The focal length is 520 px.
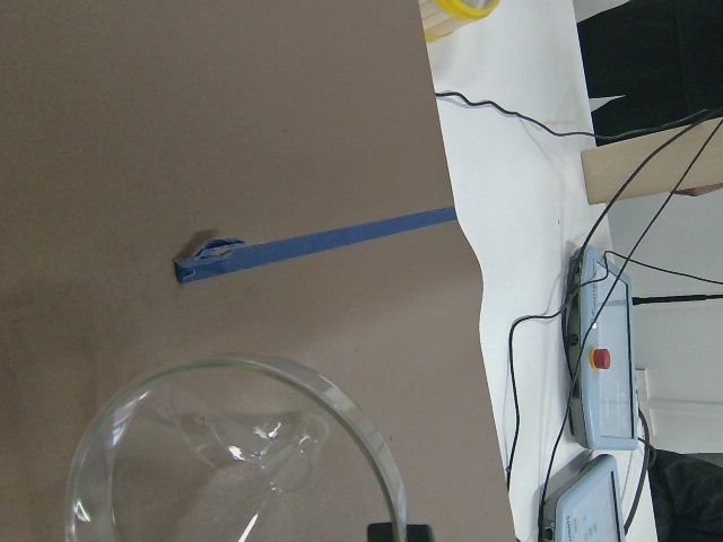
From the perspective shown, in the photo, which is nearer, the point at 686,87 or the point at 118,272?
the point at 118,272

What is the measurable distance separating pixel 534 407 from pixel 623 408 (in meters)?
0.258

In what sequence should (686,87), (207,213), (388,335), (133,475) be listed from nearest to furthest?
(133,475) < (207,213) < (388,335) < (686,87)

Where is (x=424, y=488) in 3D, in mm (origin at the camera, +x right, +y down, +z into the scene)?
(39, 133, 323)

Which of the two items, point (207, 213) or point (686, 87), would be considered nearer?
point (207, 213)

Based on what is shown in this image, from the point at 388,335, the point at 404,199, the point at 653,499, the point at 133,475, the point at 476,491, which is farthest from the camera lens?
the point at 653,499

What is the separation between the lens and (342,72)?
1.001 ft

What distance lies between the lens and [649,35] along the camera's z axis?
3.830ft

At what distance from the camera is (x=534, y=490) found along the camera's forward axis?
2.155ft

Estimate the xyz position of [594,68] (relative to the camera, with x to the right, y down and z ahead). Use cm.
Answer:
(55.9, -49.2, 125.5)

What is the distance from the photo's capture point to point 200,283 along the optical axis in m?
0.226

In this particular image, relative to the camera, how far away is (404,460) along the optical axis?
0.313m

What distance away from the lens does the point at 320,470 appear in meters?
0.252

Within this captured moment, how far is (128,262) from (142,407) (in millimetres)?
57

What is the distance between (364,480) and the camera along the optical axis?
269 millimetres

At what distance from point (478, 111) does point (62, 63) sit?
53.8cm

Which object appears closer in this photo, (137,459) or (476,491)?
(137,459)

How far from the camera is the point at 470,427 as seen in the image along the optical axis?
366 mm

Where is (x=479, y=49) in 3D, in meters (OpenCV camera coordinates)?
(0.151, -0.287, 0.671)

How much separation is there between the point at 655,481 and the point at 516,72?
103.5cm

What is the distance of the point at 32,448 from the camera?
17.5 cm

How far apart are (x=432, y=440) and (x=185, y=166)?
22.2 cm

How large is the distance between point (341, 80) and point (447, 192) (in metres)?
0.113
